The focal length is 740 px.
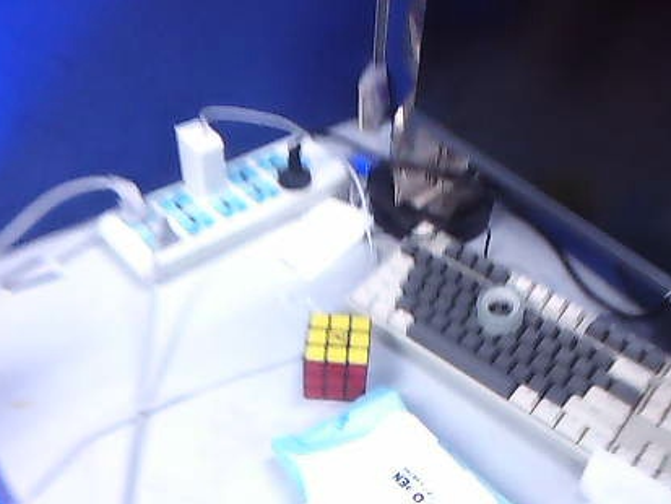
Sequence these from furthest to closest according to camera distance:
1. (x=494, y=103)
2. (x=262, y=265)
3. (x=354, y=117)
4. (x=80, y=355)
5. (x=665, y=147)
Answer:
(x=354, y=117), (x=262, y=265), (x=80, y=355), (x=494, y=103), (x=665, y=147)

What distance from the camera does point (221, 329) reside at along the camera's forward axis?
2.461ft

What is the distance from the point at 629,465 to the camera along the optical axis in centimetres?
59.2

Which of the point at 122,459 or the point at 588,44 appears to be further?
the point at 122,459

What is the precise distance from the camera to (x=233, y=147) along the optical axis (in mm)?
917

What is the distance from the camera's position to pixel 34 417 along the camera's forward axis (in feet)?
2.198

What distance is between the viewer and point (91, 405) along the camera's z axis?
2.230 feet

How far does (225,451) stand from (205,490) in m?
0.039

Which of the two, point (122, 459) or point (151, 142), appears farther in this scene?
point (151, 142)

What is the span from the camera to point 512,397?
65.5cm

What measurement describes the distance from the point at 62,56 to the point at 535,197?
453mm

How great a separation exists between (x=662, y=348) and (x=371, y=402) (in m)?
0.284

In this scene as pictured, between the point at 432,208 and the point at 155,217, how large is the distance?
300 millimetres

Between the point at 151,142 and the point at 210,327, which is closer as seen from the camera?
the point at 210,327

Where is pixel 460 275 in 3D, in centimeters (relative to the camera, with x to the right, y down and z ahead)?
(12.9, 2.4, 75.2)

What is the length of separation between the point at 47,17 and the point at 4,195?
18.7 centimetres

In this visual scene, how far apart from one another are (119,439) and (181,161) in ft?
1.155

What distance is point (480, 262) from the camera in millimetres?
760

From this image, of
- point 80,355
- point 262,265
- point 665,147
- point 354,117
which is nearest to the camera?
point 665,147

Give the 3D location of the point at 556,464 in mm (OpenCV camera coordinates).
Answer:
(197, 190, 639)

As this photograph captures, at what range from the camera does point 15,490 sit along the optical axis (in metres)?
0.619

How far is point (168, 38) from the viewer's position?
77.7 centimetres

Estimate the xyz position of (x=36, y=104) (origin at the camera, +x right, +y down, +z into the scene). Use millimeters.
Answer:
(-278, -137, 735)
